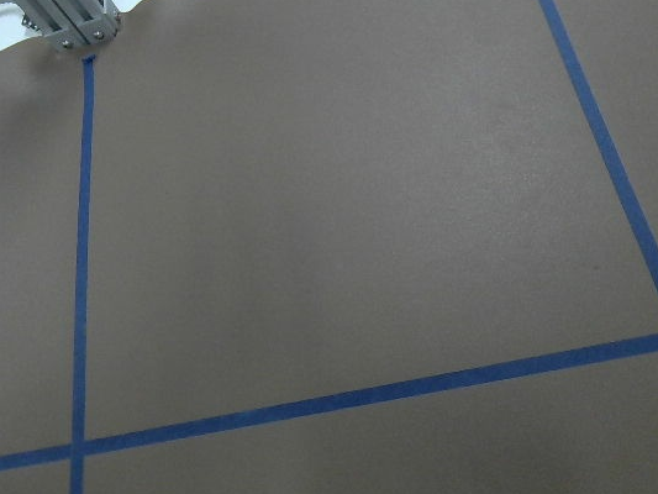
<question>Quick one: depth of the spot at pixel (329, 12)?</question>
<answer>492mm</answer>
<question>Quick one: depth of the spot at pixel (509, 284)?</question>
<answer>371mm</answer>
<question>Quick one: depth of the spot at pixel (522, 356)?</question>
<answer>353mm</answer>
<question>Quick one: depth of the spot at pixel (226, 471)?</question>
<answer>365mm</answer>
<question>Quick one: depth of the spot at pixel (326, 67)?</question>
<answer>471mm</answer>
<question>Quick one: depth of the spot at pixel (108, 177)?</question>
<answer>477mm</answer>
